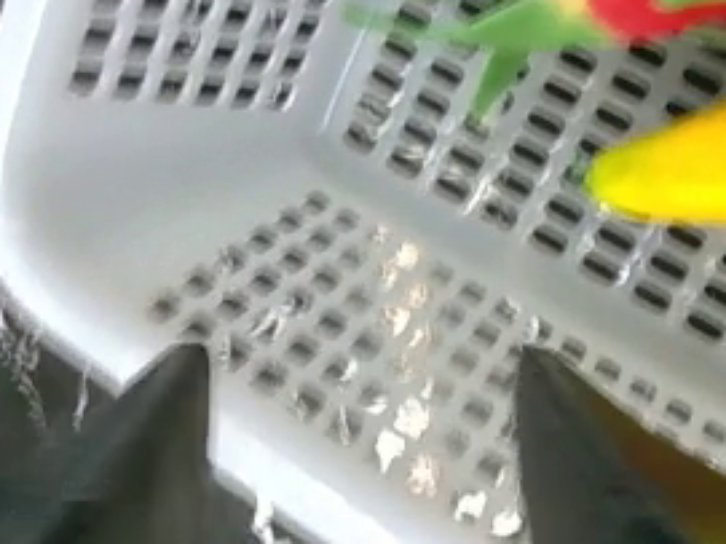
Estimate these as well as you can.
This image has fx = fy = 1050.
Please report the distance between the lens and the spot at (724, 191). around 21.4 cm
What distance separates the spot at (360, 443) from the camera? around 22.8 cm
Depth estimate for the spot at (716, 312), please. around 28.3 cm
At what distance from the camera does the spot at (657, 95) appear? around 27.5 cm
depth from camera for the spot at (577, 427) around 10.9 cm
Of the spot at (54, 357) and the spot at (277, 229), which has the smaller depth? the spot at (277, 229)
